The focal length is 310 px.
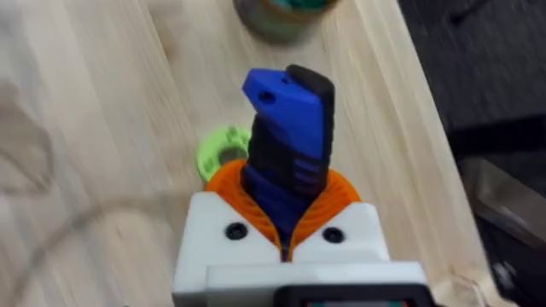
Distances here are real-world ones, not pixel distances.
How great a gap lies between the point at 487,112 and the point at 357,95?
6.082 ft

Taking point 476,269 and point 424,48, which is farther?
point 424,48

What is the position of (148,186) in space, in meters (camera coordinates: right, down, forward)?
(-0.154, 0.046, 0.376)

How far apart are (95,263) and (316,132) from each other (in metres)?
0.33

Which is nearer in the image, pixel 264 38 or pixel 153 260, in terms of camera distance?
pixel 153 260

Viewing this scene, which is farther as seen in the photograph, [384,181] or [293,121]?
[384,181]

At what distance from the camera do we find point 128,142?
1.227ft

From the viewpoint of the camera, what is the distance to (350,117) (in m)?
0.49

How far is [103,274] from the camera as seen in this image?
0.35 metres

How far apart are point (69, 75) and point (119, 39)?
0.235 ft

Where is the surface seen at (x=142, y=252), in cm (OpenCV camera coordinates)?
(-15.8, 12.3, 36.7)

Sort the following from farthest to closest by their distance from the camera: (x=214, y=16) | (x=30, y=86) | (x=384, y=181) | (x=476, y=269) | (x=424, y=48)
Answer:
(x=424, y=48), (x=476, y=269), (x=384, y=181), (x=214, y=16), (x=30, y=86)

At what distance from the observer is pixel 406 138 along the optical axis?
52.3 cm

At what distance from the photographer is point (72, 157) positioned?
0.35 metres

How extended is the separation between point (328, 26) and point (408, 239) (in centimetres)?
36.7

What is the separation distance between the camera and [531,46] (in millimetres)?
2139

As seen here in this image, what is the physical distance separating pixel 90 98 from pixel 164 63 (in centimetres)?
9.6

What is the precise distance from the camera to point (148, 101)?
0.39m

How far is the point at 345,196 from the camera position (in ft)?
0.51

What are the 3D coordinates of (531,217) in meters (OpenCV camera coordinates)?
(1.473, 0.401, 1.802)

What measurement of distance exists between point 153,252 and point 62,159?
0.483 feet

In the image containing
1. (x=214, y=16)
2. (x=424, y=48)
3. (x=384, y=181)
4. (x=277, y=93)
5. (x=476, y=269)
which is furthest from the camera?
(x=424, y=48)

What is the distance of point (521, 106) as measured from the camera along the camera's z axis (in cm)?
204.7
